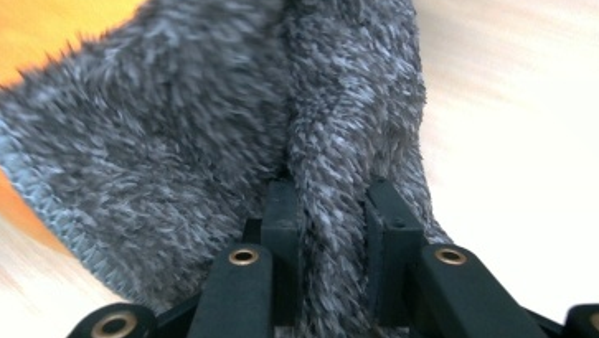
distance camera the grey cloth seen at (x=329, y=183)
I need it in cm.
Roughly 8.3 centimeters.
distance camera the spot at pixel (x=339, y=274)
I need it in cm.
Roughly 7.7 centimeters.
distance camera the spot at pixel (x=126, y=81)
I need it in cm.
Roughly 8.4 centimeters.
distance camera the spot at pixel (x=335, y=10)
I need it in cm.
Roughly 9.9 centimeters.
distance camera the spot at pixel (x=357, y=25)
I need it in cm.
Roughly 9.9 centimeters.
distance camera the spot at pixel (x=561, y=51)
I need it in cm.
Roughly 24.3 centimeters.
